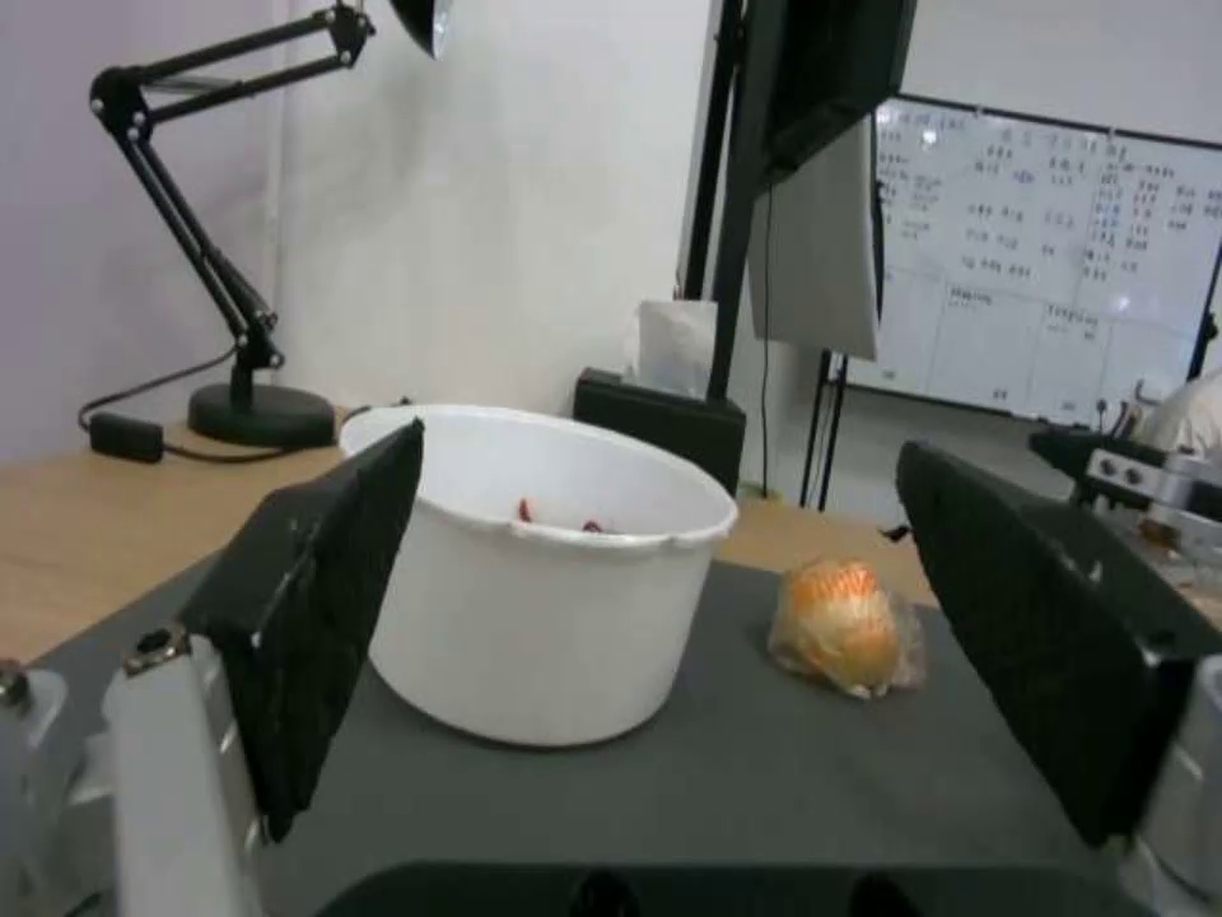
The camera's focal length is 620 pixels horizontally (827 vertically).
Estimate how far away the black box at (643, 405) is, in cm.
68.9
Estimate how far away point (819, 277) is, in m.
1.86
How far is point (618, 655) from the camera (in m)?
0.30
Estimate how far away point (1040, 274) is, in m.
2.70
